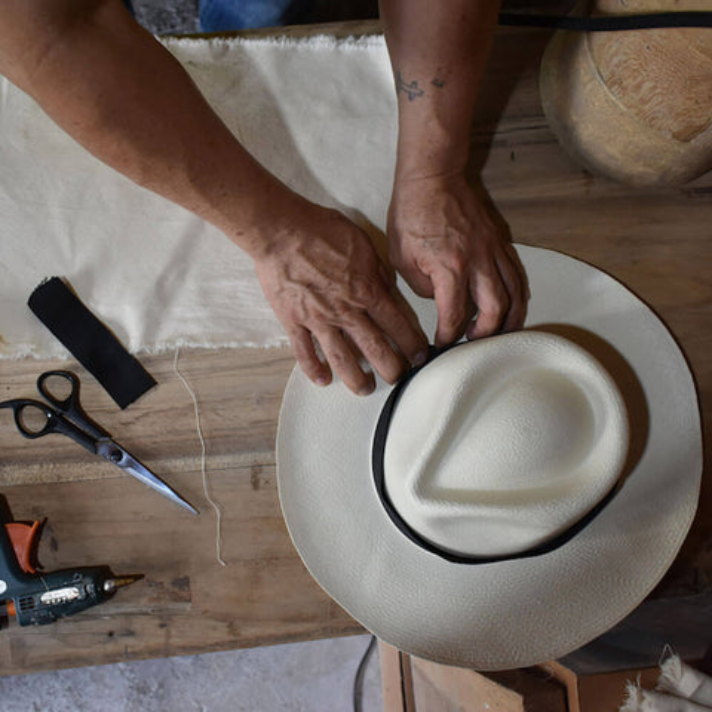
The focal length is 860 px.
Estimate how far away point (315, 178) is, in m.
0.876
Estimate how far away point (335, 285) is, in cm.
79.0
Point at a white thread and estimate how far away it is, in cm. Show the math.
Position in the image: (202, 462)
Edge pixels: (178, 347), (224, 565)
Span in pixels = sqrt((224 - 178)^2 + (565 - 347)^2) = 223 px
Real span: about 22.1 cm
Depth = focal length * real span / span in pixels = 860 * 22.1 / 223 = 85.2 cm
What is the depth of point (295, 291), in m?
0.799
